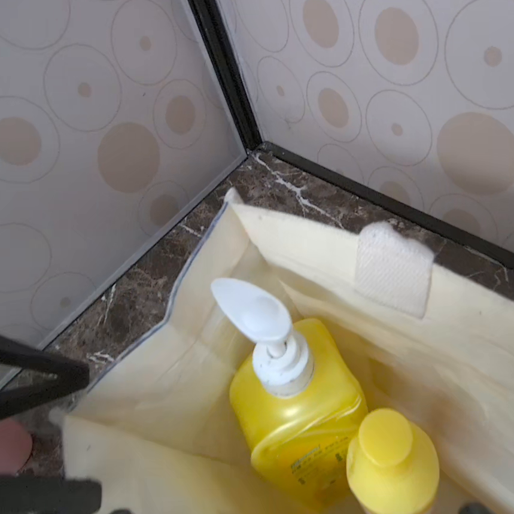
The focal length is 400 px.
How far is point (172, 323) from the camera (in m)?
0.218
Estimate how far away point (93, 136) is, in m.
0.594
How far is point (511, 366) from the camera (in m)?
0.180
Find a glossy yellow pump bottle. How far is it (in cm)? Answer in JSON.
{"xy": [295, 389], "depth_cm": 24.2}
